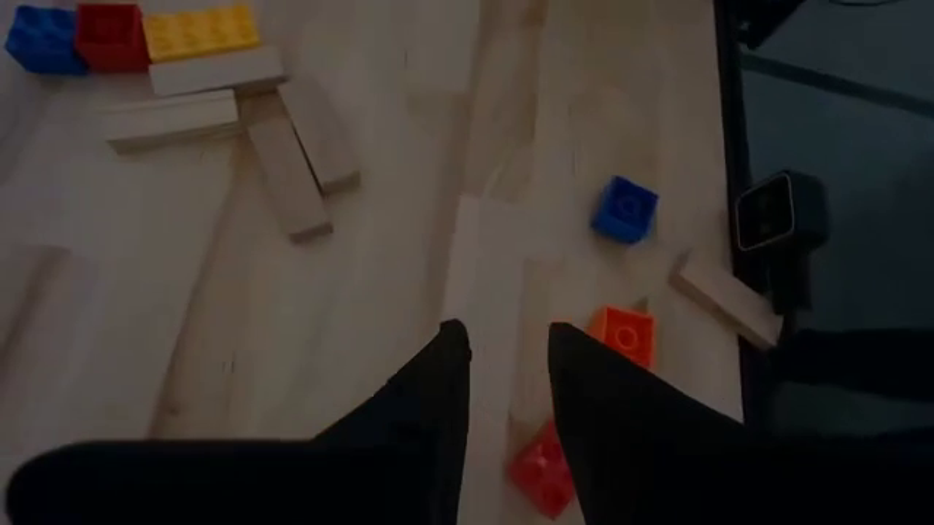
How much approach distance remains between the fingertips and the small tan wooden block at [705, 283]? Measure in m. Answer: 0.185 m.
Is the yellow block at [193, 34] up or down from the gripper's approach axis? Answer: Up.
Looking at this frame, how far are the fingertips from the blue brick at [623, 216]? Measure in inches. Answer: 8.4 in.
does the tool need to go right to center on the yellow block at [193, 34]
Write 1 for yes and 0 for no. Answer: 0
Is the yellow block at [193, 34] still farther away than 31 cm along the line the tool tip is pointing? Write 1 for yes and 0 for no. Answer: 0
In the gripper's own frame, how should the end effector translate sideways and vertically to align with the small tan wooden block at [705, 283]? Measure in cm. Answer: 14.1 cm right and 5.8 cm down.
